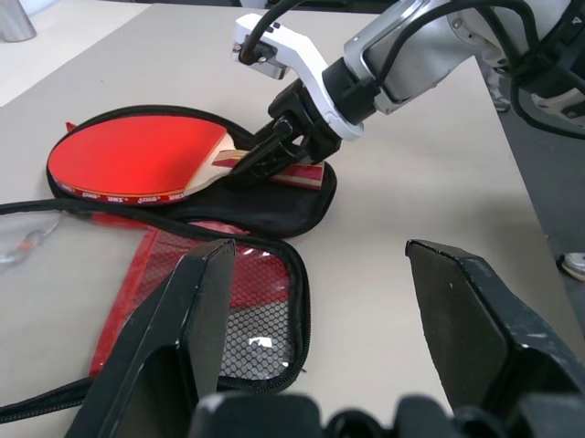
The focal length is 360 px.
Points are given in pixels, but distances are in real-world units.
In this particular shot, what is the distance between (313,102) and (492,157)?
0.22m

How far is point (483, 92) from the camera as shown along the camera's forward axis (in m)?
0.45

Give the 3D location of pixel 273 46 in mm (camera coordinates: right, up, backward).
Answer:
(-13, 121, -249)

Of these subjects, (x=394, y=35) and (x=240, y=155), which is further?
(x=240, y=155)

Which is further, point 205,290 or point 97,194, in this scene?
point 97,194

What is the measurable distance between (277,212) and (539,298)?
0.675 ft

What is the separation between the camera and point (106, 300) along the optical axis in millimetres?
245

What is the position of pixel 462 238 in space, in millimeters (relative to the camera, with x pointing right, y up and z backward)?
(141, -15, -297)

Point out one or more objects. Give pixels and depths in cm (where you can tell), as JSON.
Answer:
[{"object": "paddle", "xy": [137, 157]}, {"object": "case", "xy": [273, 207], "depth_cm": 30.6}]

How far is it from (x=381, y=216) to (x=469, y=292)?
0.24 m

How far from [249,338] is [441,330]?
0.16 m

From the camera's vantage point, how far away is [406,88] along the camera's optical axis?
0.814 feet

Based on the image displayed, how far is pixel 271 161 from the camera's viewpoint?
0.30 meters

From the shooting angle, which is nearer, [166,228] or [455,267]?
[455,267]

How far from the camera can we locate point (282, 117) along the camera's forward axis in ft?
0.90

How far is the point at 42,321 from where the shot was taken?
0.23 m

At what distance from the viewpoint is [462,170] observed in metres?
0.35

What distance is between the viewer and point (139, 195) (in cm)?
29.2
